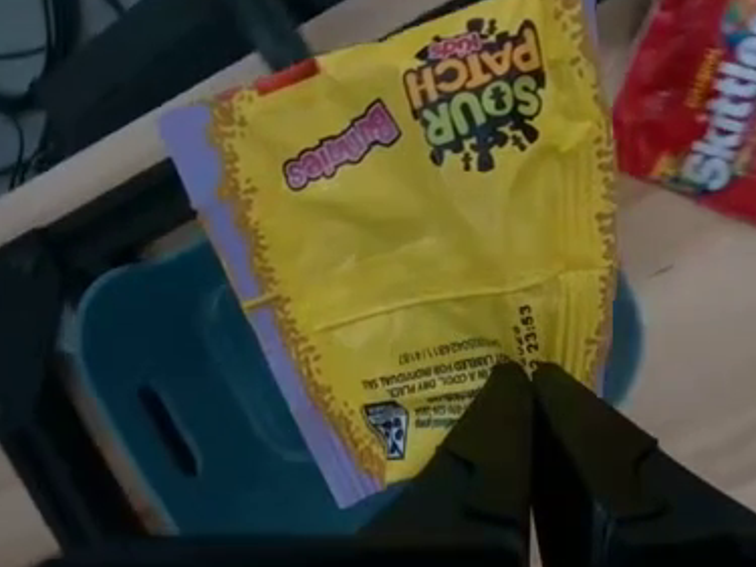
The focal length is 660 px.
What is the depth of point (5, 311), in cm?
23.2
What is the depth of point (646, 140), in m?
0.225
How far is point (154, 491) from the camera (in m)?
0.195
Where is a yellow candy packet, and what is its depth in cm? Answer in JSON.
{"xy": [410, 235], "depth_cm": 10.9}
